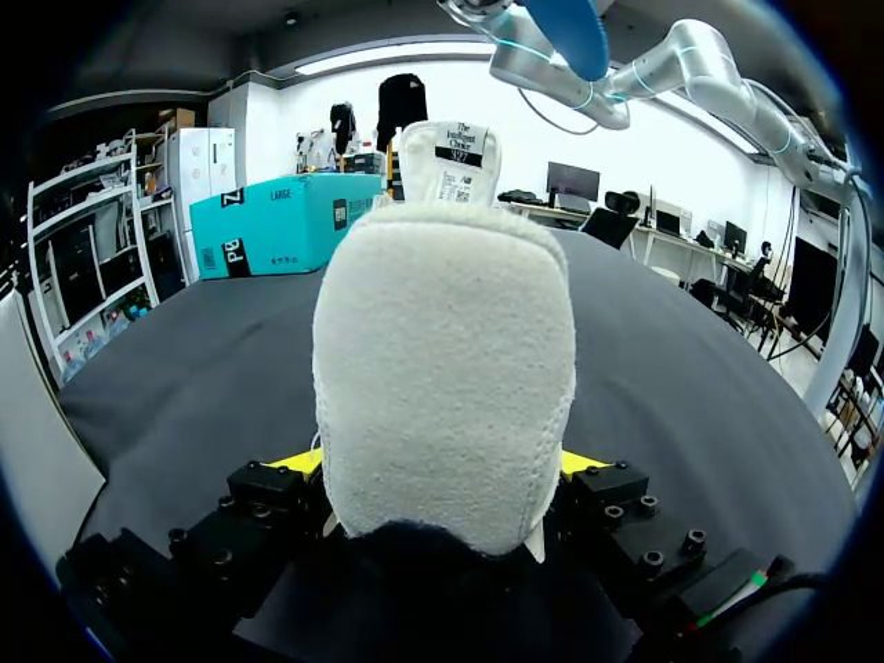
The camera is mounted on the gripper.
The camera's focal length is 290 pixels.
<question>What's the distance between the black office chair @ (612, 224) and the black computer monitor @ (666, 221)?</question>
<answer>140 centimetres.</answer>
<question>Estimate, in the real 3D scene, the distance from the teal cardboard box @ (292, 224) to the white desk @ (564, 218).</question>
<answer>269 centimetres.</answer>
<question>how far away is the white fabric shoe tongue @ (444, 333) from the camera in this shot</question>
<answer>5 centimetres.</answer>
